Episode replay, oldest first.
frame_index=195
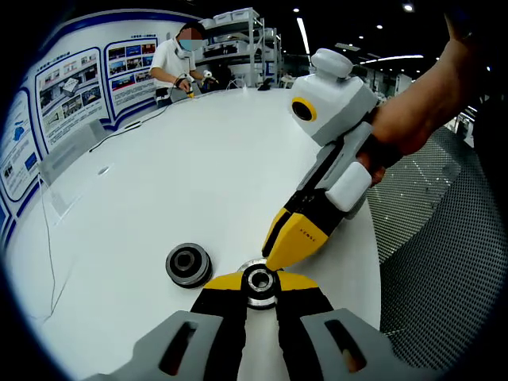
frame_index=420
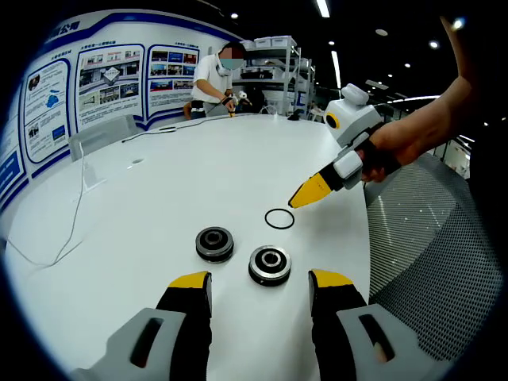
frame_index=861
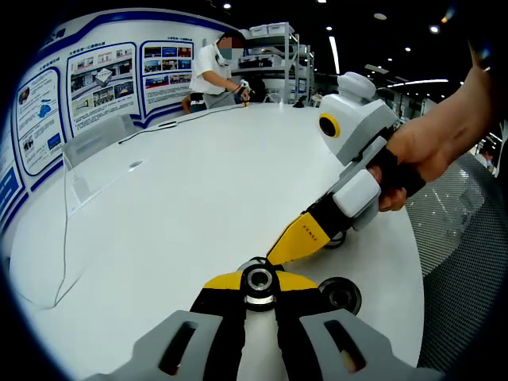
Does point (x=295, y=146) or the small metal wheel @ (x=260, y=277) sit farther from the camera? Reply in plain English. Point (x=295, y=146), by depth.
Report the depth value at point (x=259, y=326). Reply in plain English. Roughly 4 inches from the viewpoint.
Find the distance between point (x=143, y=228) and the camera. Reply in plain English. It's 7 inches away.
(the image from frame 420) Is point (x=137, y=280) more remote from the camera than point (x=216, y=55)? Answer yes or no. no
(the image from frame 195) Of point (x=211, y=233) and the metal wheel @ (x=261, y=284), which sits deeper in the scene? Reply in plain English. Point (x=211, y=233) is further away.
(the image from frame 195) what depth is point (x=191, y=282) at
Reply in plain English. I'd say 5 inches.
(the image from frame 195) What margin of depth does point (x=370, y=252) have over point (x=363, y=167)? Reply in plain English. Just about 2 inches.
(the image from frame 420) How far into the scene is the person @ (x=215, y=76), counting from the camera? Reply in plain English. It's roughly 49 inches from the lens.
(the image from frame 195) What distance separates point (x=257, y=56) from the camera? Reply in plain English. 80 inches, roughly.
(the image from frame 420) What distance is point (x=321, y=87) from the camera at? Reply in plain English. Depth: 190 inches.
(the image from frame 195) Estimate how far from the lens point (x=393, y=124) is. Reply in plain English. I'd say 4 inches.
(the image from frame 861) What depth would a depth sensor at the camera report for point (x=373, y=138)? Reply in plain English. Somewhere near 4 inches.
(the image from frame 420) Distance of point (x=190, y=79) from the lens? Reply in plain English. Depth: 81 inches.
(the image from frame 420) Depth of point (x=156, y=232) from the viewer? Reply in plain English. It's roughly 8 inches from the lens.
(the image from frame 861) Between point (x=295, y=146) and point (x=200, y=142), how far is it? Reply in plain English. My estimate is 11 inches.
